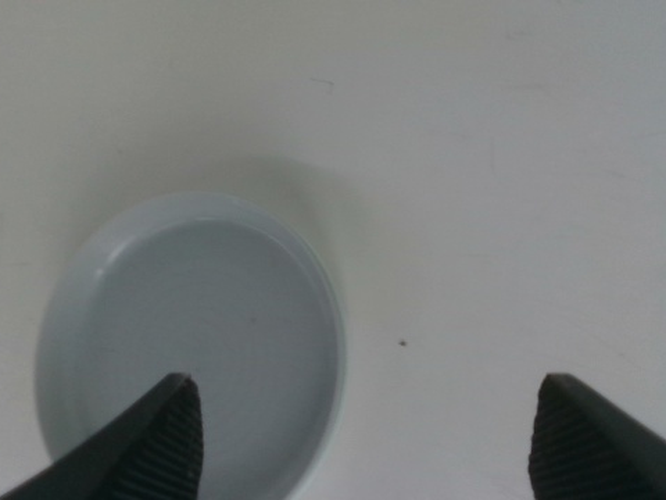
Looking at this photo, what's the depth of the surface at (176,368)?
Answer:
~0.353 m
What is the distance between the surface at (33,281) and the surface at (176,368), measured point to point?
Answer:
~0.129 m
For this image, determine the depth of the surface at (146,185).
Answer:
~0.397 m
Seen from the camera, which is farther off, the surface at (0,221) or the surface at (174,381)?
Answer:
the surface at (0,221)
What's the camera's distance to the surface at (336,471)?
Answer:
~0.323 m
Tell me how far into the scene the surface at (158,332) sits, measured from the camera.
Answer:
~0.362 m
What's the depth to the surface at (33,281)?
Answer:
~0.410 m
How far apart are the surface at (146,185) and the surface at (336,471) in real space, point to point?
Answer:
~0.208 m
